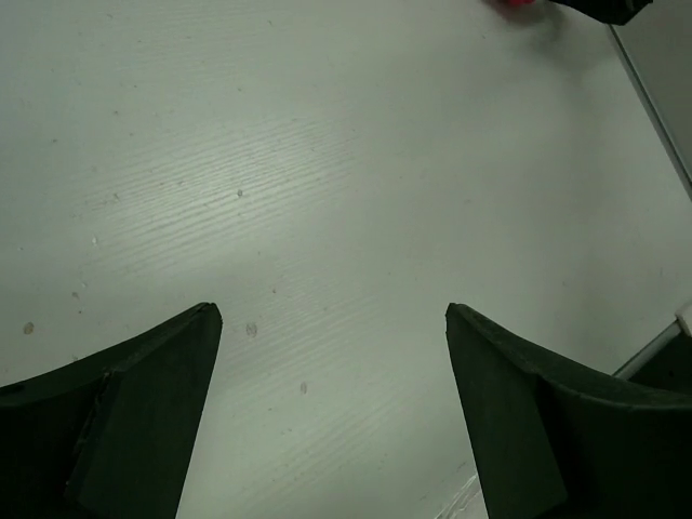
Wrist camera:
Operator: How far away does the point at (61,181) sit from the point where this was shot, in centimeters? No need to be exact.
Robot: 22
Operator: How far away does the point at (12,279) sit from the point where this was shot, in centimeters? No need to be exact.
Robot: 21
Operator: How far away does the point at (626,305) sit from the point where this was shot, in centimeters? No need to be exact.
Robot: 37
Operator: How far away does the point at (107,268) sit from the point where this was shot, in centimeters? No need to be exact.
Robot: 22
